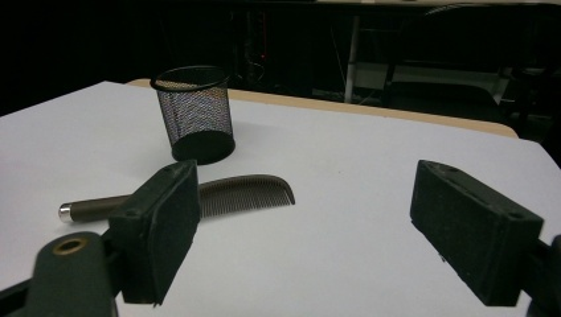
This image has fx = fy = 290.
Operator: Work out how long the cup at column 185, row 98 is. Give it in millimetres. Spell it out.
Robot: One hundred twenty-five millimetres.
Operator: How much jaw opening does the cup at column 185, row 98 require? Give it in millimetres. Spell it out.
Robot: Seventy-seven millimetres.
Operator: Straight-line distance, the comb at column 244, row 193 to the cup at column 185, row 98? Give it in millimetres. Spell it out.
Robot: One hundred eighteen millimetres.
